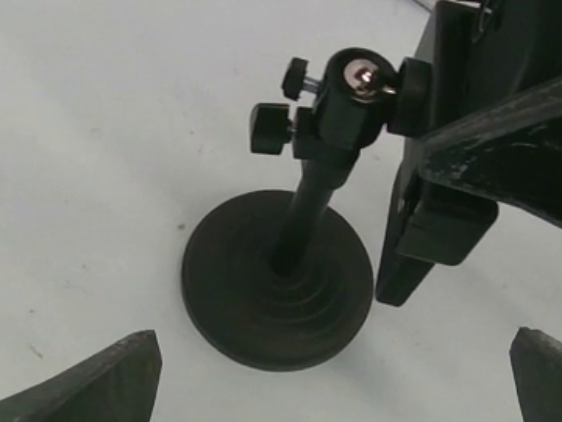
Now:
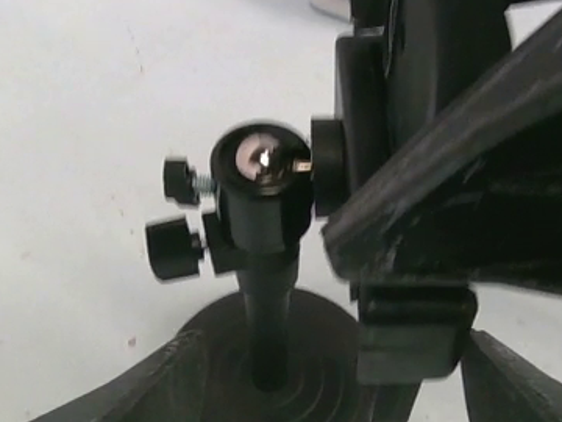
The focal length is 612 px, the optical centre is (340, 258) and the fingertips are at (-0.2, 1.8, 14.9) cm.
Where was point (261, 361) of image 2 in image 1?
[284, 247]
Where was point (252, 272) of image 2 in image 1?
[317, 163]
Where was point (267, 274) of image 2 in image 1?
[330, 167]
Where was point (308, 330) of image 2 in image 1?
[322, 237]
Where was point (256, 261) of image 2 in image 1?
[328, 154]
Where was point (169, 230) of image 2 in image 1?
[275, 112]
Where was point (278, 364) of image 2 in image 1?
[297, 254]
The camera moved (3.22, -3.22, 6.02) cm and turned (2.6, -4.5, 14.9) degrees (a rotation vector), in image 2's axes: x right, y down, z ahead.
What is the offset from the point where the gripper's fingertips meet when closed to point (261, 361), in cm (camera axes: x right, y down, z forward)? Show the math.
Match in image 1: (284, 247)
Lens distortion: small
With the camera's turn undone = (284, 247) rotated by (-2.6, 4.5, -14.9) degrees = (334, 283)
Shift in y = 283 − 361 = -78 px
Pixels from centre = 283 − 258 = 25 px
Depth = (focal length × move down − pixels from centre × move ahead) ÷ shift = (612 × (-3.22) − 25 × 6.02) ÷ (-78) = (-1970.64 − 150.5) ÷ (-78) = -2121.14 ÷ (-78) = 27.2 cm
Right of the camera = (x − centre x) × depth ÷ focal length = (261 − 340) × 27.2 ÷ 612 = -3.5 cm
Down from the camera = (y − centre y) × depth ÷ focal length = (361 − 258) × 27.2 ÷ 612 = 4.6 cm
Offset = (right, down, depth) − fingertips = (-3.5, 4.6, 27.2) − (-0.2, 1.8, 14.9) = (-3.3, 2.8, 12.3) cm
Between the fingers? no
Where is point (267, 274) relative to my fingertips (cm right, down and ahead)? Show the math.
Match in image 1: (330, 167)
Lens distortion: small
With the camera's turn undone = (330, 167) rotated by (-2.6, 4.5, -14.9) degrees = (358, 194)
Shift in x = 358 − 267 = 91 px
Pixels from centre = 358 − 340 = 18 px
Depth = (focal length × move right − pixels from centre × move ahead) ÷ shift = (612 × 3.22 − 18 × 6.02) ÷ 91 = (1970.64 − 108.36) ÷ 91 = 1862.28 ÷ 91 = 20.5 cm
Right of the camera = (x − centre x) × depth ÷ focal length = (267 − 340) × 20.5 ÷ 612 = -2.4 cm
Down from the camera = (y − centre y) × depth ÷ focal length = (274 − 258) × 20.5 ÷ 612 = 0.5 cm
Offset = (right, down, depth) − fingertips = (-2.4, 0.5, 20.5) − (-0.2, 1.8, 14.9) = (-2.2, -1.3, 5.6) cm
Between the fingers? no
